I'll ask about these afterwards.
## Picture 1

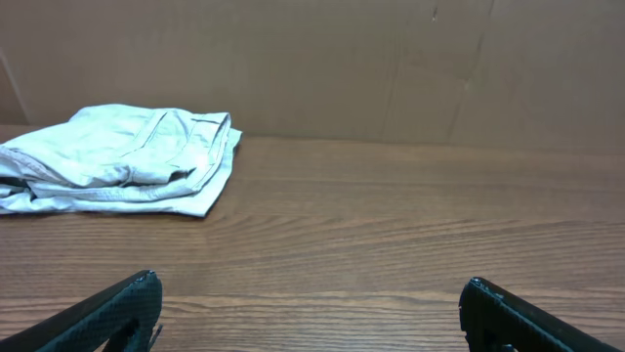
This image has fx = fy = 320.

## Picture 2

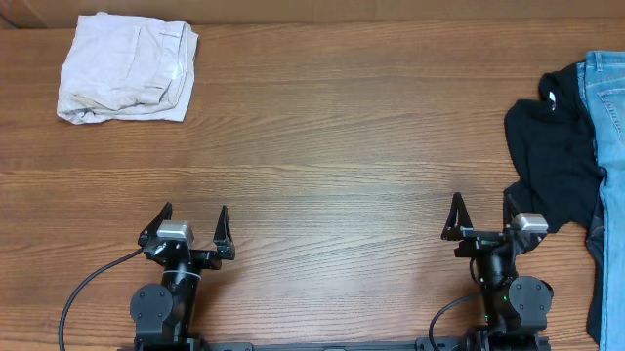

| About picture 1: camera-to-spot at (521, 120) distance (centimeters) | 65 |
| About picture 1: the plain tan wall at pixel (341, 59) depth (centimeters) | 56 |
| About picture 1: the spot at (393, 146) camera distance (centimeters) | 63 |
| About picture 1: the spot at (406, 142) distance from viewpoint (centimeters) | 65 |
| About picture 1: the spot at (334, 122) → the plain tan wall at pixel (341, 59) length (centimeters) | 12 |
